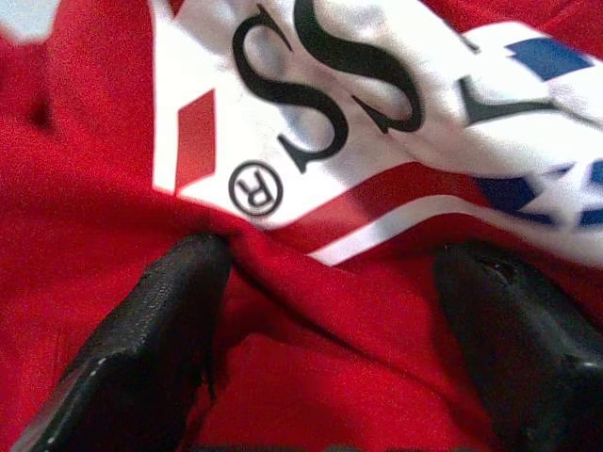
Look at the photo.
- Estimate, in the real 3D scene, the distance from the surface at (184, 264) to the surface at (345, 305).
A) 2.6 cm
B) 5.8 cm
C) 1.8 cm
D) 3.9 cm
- D
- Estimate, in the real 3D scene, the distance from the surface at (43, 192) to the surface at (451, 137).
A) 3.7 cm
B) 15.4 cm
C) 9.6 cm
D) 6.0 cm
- C
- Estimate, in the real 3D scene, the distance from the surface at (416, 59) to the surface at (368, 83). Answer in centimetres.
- 1.4 cm
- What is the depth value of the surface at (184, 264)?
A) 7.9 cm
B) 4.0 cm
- A
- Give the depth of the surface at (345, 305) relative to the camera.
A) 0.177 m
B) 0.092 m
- B
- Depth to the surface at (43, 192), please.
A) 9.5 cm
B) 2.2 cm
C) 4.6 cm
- A
